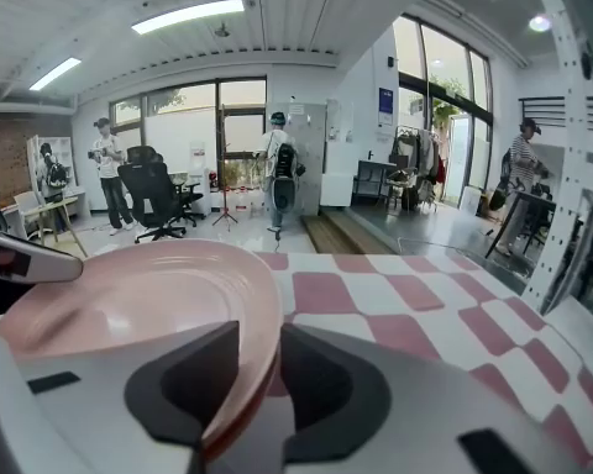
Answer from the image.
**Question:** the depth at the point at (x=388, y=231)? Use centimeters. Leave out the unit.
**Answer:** 211.3

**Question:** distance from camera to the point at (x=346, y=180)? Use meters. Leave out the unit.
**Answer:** 2.899

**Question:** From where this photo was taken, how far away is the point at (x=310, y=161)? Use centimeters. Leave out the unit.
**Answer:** 277.2

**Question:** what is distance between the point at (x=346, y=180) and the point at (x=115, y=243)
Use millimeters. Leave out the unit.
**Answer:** 3550

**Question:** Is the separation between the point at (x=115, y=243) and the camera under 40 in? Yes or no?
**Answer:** No

